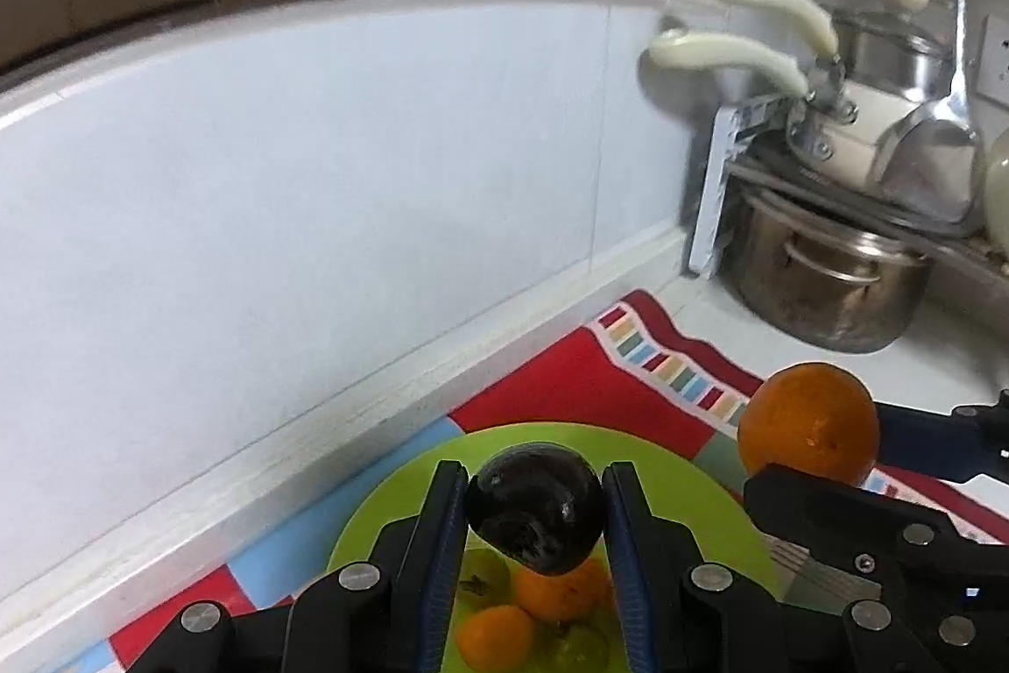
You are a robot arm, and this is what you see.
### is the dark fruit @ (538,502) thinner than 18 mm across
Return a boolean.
false

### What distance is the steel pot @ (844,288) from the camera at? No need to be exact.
The camera is 372 mm from the steel pot @ (844,288).

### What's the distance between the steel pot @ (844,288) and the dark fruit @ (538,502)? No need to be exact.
368 mm

